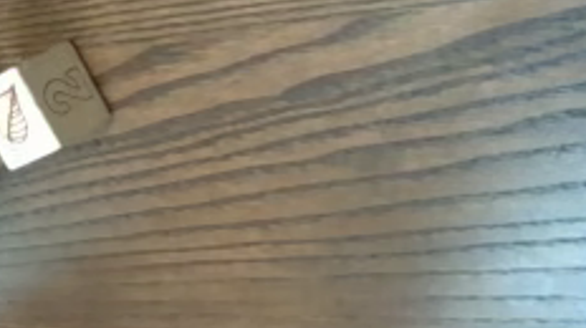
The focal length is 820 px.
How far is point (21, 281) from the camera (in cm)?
36.7
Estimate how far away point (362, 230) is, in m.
0.26
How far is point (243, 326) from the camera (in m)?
0.31
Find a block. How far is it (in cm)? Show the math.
Location: (39, 107)
Edges: (17, 67), (60, 147)
Span in pixels = √((60 - 17)² + (147 - 67)²) = 91 px
Actual span ≈ 2.9 cm
Distance = focal length · actual span / span in pixels = 820 · 2.9 / 91 = 26.1 cm
